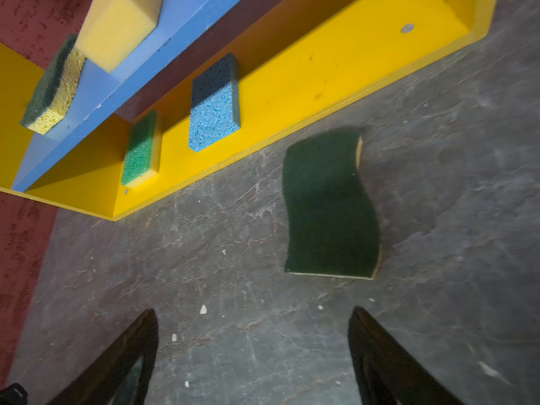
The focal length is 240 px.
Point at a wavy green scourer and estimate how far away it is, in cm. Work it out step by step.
Location: (328, 206)
Endpoints: (328, 130), (333, 276)
Size in pixels = √((333 - 328)² + (276 - 130)²) = 146 px
True size ≈ 11.5 cm
Distance from the camera = focal length · true size / size in pixels = 240 · 11.5 / 146 = 18.9 cm
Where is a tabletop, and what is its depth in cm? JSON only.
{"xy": [482, 221], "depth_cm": 15.1}
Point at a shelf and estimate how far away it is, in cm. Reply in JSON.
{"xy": [335, 72], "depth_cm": 23.9}
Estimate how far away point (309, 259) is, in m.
0.182
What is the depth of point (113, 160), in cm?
43.4
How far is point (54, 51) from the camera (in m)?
0.510
